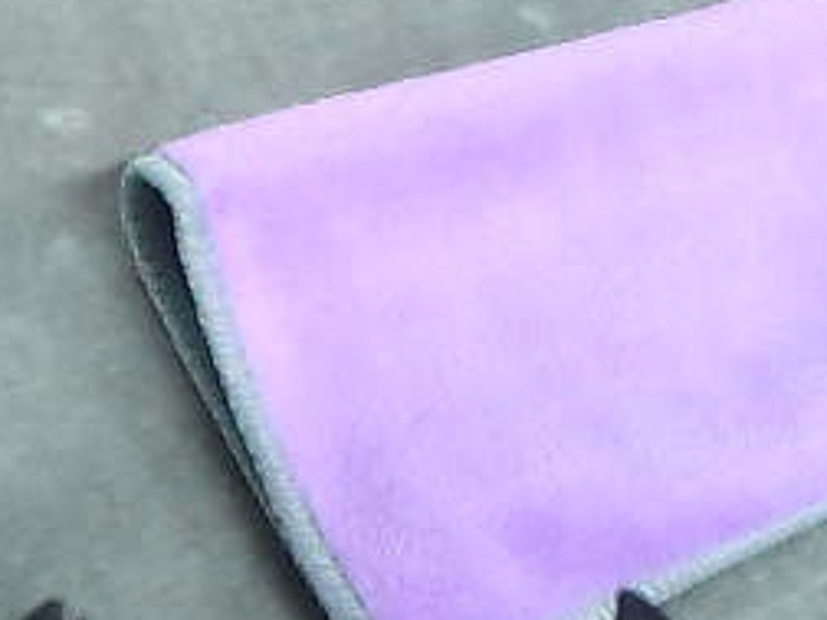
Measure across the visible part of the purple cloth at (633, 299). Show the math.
Physical span ≈ 12.2 cm
Endpoints: (518, 58), (754, 549)
Span in pixels = √((754 - 518)² + (549 - 58)²) = 545 px
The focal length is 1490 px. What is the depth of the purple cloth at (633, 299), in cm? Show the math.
Depth = focal length · physical span / span in pixels = 1490 · 12.2 / 545 = 33.4 cm
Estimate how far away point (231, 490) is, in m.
0.29
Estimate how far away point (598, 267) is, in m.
0.33
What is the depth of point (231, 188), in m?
0.30
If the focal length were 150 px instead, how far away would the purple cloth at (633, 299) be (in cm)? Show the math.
Depth = focal length · physical span / span in pixels = 150 · 12.2 / 545 = 3.4 cm
